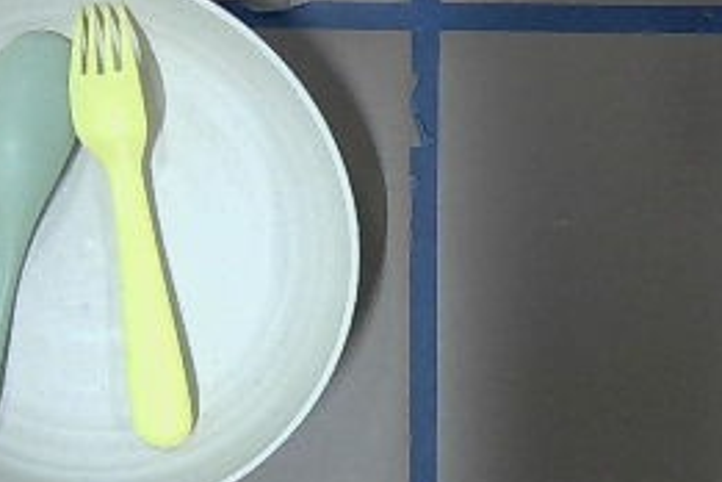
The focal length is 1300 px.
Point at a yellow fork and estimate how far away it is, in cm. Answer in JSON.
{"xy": [106, 92], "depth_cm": 44.2}
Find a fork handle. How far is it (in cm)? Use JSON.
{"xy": [161, 408], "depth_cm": 46.7}
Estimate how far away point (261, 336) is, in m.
0.47
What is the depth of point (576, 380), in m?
0.48
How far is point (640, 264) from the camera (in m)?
0.48
